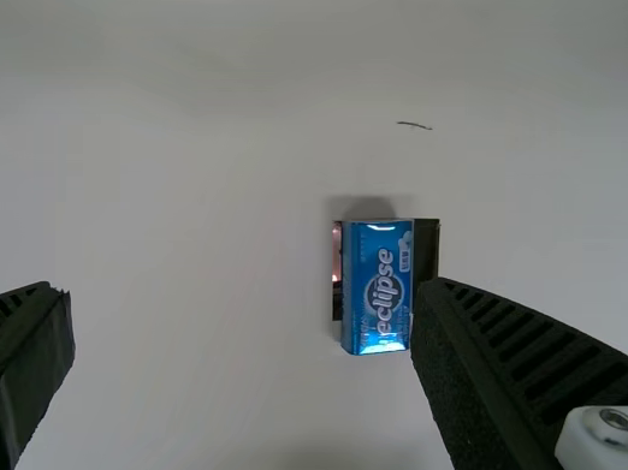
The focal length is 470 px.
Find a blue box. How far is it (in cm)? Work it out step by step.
Pixel: (377, 248)
Opposite edges: (377, 220), (377, 352)
Apparent span = 352 - 220 = 132 px
Real span ≈ 7.6 cm
Distance from the camera = focal length * real span / apparent span = 470 * 7.6 / 132 = 27.1 cm
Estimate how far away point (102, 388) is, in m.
0.26
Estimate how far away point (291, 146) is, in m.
0.27
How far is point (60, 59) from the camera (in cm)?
23.2
